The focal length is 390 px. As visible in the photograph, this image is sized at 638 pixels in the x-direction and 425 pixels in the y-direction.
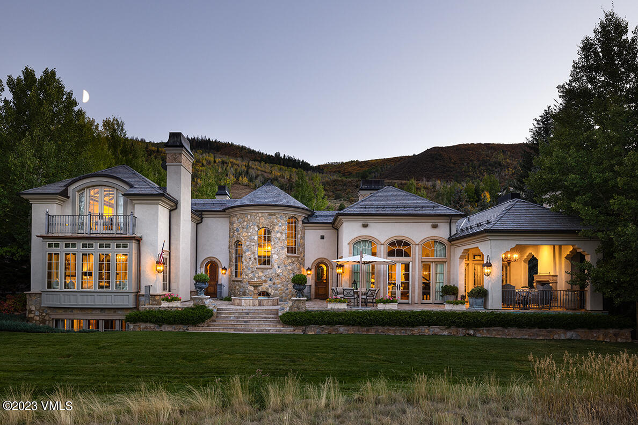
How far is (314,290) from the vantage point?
21.2m

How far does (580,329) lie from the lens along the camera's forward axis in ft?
44.7

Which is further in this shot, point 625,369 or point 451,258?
point 451,258

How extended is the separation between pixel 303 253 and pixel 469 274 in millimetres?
8744

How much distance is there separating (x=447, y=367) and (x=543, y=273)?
12.9m

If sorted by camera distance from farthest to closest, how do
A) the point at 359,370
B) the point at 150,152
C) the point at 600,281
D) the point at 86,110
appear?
the point at 150,152, the point at 86,110, the point at 600,281, the point at 359,370

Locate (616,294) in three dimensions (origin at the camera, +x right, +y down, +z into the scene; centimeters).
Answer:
(993, 273, 1291)

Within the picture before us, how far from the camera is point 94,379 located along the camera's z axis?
7828 mm

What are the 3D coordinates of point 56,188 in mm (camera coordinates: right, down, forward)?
(-11045, -1029, 16297)

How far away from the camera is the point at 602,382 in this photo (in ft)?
18.7

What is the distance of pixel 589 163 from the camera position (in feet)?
44.4

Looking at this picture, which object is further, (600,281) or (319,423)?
(600,281)

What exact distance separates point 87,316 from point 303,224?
1072 cm

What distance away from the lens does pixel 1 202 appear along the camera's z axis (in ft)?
57.5

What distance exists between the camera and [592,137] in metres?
14.5

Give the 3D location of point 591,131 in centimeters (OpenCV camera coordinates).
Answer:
(1035, -309, 1470)

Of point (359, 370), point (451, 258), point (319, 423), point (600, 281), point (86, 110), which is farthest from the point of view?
point (86, 110)

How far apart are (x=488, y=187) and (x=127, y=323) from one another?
55.0 meters

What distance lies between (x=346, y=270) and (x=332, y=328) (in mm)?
5348

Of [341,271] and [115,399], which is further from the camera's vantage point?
[341,271]

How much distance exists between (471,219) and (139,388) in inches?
676

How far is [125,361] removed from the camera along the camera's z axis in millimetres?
9141

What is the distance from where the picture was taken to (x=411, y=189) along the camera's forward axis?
4819 cm
